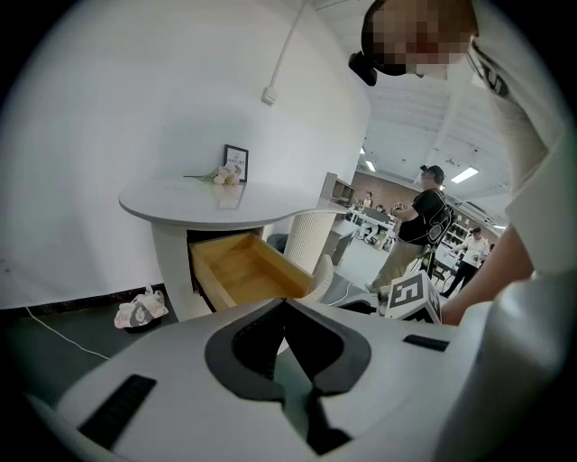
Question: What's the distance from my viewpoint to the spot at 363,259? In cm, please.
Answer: about 266.6 centimeters

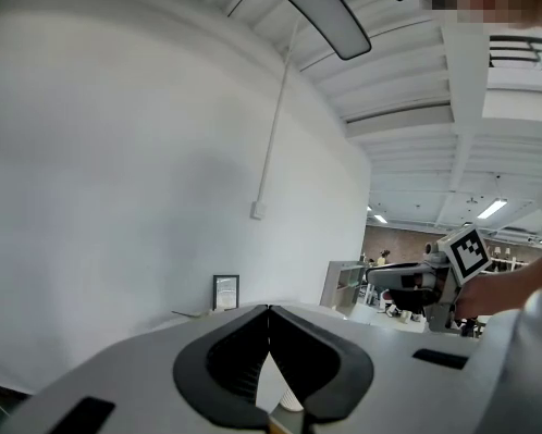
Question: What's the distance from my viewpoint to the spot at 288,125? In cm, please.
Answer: about 107.7 centimeters

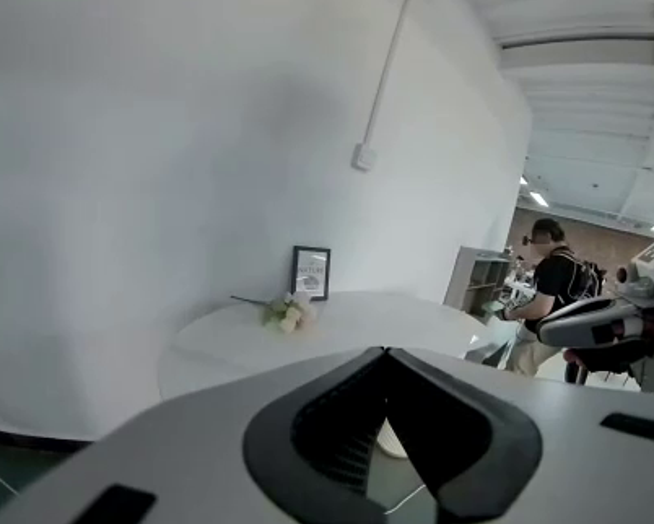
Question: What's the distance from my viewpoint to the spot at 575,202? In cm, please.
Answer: about 328.6 centimeters

